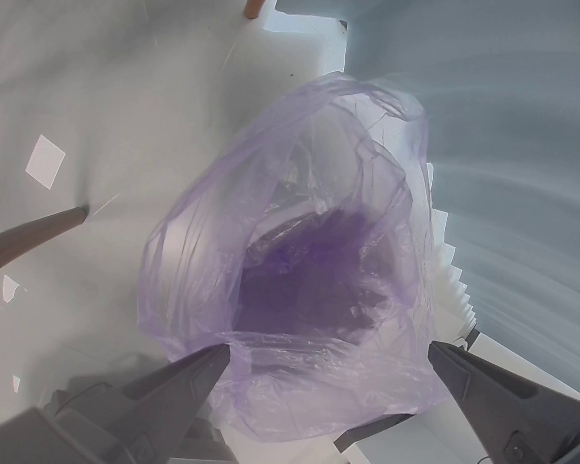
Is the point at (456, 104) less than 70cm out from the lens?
yes
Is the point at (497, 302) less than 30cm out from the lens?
no
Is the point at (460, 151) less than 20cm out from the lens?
no
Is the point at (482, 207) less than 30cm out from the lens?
no
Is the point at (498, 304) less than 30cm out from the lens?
no
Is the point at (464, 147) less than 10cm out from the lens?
no
